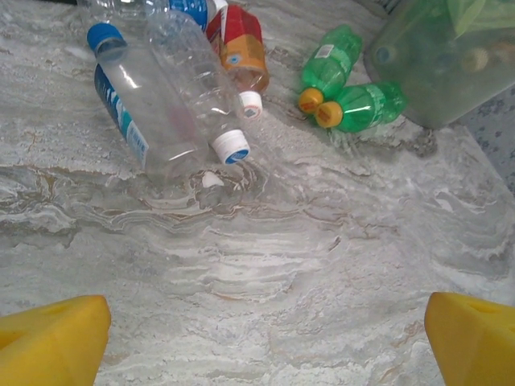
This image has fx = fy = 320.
Operator: Give the depth of the blue cap @ (102, 31) relative to the camera.
Robot: 28.5 cm
Operator: Give the depth of the green bottle @ (326, 71) relative to the camera.
Robot: 40.6 cm
Operator: Give the depth of the blue-labelled bottle @ (149, 112) relative to the camera.
Robot: 25.3 cm
Operator: Does the width of the green bottle @ (326, 71) exceed 3 cm?
Robot: Yep
Operator: Before the grasp: does the blue-labelled bottle @ (149, 112) fit within a 3.2 cm grip aperture?
Robot: Nope
